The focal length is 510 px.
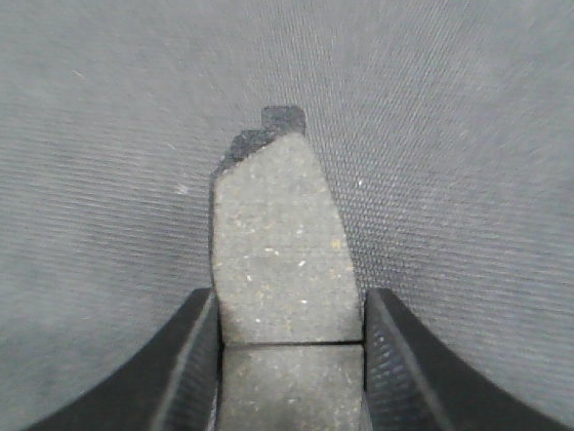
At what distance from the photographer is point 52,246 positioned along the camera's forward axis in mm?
217

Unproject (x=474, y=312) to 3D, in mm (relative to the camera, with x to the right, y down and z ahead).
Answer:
(69, 36, 188)

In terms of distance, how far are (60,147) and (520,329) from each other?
0.657 feet

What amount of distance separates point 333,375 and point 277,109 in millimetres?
77

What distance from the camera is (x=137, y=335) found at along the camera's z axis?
8.13 inches

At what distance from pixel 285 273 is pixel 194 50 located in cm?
13.8

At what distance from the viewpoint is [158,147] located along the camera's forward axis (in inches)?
8.51

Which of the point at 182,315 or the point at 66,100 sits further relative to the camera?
the point at 66,100

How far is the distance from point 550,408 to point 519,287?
1.66 inches

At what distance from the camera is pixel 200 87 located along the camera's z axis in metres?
0.217

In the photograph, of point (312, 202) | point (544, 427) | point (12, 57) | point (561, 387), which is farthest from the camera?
point (12, 57)

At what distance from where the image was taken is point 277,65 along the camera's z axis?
0.213 m

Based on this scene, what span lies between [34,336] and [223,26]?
0.153 m

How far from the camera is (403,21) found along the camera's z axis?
0.208 m

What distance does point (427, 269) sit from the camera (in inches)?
7.57

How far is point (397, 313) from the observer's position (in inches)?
4.03

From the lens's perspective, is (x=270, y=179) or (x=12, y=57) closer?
(x=270, y=179)

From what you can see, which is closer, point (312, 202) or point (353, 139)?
point (312, 202)

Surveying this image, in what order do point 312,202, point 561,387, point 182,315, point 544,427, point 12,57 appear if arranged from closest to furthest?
point 544,427 < point 182,315 < point 312,202 < point 561,387 < point 12,57

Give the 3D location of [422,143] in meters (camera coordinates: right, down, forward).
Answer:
(0.054, -0.029, 0.199)

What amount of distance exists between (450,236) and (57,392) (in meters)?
0.167

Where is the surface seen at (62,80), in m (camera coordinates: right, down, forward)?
(-0.101, -0.061, 0.228)

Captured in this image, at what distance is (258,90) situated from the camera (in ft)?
0.698
